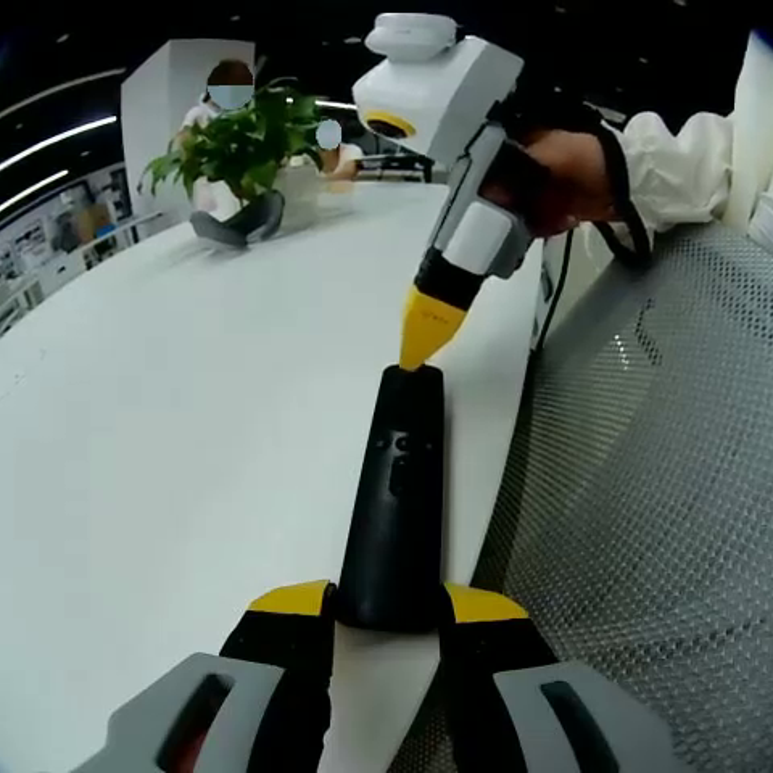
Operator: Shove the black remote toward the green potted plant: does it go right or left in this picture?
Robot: Left
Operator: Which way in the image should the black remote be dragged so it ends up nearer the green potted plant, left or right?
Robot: Left
